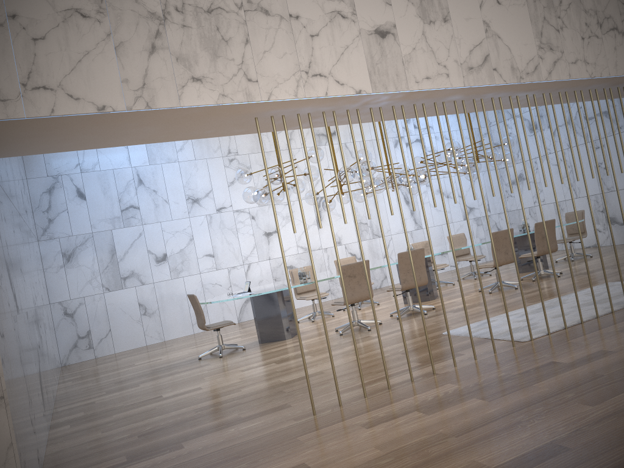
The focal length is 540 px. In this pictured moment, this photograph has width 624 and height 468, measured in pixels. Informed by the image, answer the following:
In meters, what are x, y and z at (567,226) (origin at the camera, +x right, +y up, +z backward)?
(5.57, 0.15, -11.81)

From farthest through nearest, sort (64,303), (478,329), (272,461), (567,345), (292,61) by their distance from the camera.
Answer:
(64,303) > (478,329) > (567,345) > (292,61) > (272,461)

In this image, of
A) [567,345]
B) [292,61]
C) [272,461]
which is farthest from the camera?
[567,345]

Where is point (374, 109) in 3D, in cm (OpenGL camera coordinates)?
(60, 119, -515)

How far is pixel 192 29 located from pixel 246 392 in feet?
11.5

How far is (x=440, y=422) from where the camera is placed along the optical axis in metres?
3.63

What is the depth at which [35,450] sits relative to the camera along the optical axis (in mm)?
4134

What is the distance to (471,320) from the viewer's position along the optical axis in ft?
22.8

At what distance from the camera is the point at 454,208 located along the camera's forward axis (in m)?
14.8

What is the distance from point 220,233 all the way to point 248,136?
2386 mm

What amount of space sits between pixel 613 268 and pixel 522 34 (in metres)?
5.41

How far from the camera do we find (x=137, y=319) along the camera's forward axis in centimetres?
1119

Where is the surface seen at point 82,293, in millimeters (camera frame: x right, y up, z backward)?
(-4596, -1190, -10825)

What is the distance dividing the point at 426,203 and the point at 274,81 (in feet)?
35.3

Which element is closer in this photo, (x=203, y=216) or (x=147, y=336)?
(x=147, y=336)

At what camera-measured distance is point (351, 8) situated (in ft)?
14.9

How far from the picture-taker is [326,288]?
1298cm

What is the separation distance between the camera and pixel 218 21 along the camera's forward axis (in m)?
4.07

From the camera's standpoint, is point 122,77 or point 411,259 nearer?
point 122,77

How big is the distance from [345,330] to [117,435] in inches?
148

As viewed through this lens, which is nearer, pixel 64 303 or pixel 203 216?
pixel 64 303

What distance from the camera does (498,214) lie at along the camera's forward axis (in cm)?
1536

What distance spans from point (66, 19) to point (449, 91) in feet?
10.6
